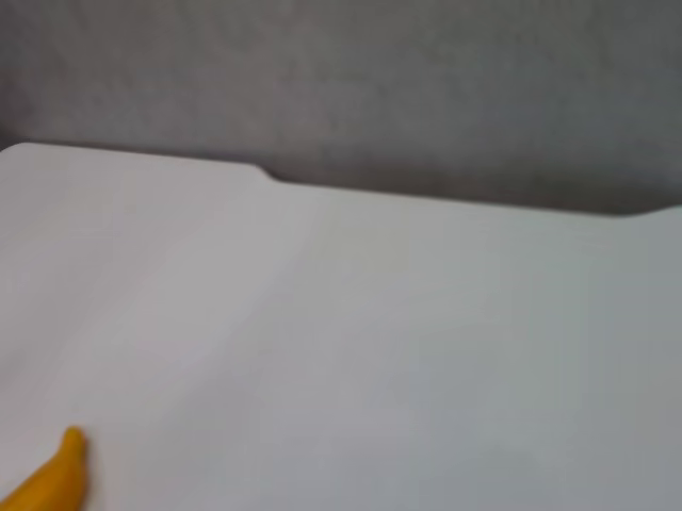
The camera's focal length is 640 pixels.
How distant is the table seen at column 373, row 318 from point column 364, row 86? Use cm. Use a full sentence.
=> The segment joining point column 364, row 86 and the table seen at column 373, row 318 has a length of 20.9 cm.
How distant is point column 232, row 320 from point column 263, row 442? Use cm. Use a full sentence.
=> The segment joining point column 263, row 442 and point column 232, row 320 has a length of 12.0 cm.
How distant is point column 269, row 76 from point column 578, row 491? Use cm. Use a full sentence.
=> The segment joining point column 578, row 491 and point column 269, row 76 has a length of 42.7 cm.
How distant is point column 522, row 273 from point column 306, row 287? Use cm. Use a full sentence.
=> The segment joining point column 306, row 287 and point column 522, row 273 has a length of 16.5 cm.
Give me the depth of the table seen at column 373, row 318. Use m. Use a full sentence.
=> The table seen at column 373, row 318 appears at a camera distance of 0.467 m.
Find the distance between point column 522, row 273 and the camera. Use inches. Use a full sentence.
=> From the lens, point column 522, row 273 is about 18.6 in away.
